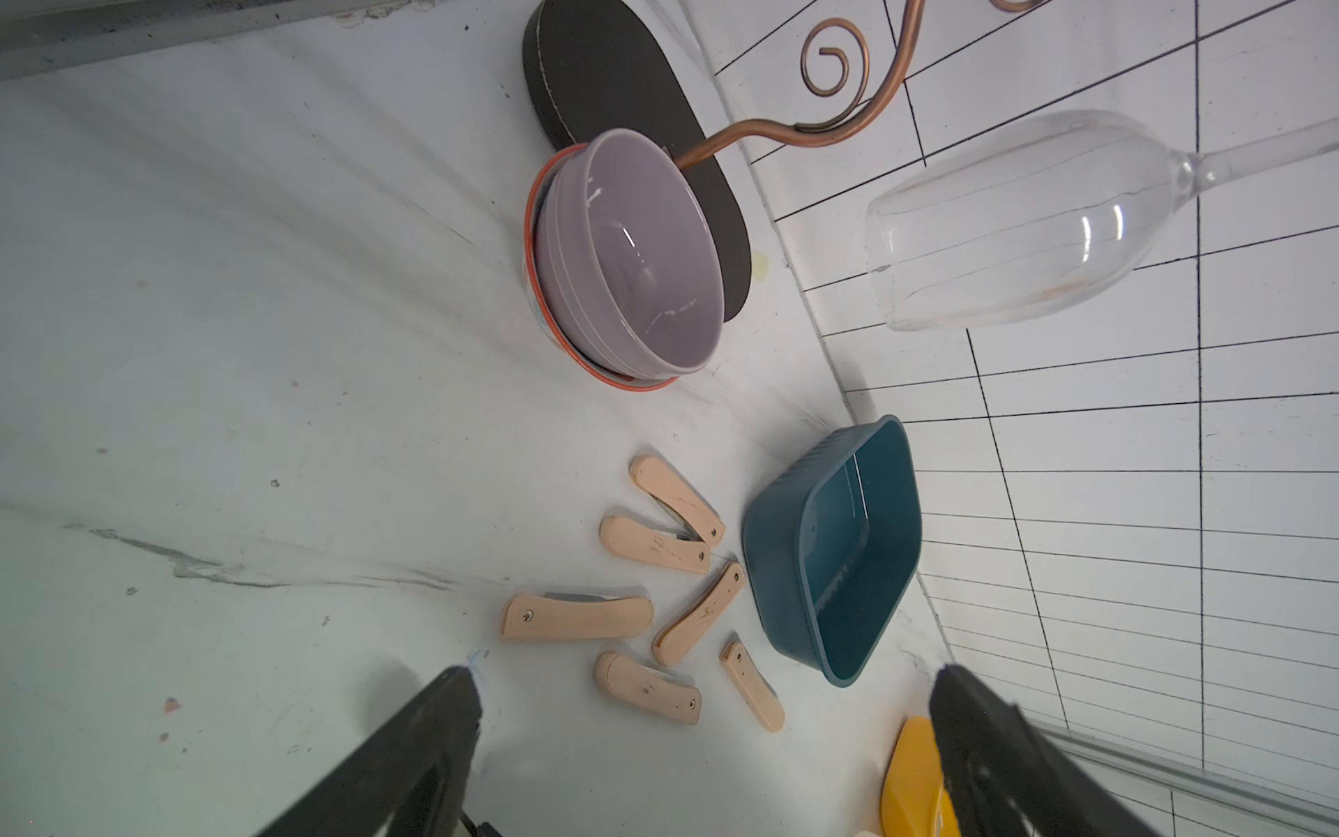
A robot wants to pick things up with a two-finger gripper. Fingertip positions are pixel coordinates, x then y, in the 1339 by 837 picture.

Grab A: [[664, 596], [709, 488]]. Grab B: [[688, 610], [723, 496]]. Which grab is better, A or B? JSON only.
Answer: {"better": "A", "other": "off_balance"}

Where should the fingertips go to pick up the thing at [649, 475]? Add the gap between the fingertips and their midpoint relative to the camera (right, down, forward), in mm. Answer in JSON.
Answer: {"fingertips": [[650, 587], [688, 470]], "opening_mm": 82, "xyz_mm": [-16, 70, 333]}

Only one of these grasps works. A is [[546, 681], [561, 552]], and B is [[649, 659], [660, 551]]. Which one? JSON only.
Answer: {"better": "A", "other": "slips"}

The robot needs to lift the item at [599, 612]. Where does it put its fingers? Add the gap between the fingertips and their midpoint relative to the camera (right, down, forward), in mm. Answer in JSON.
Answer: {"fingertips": [[575, 656], [588, 578]], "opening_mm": 41, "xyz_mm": [-66, 108, 278]}

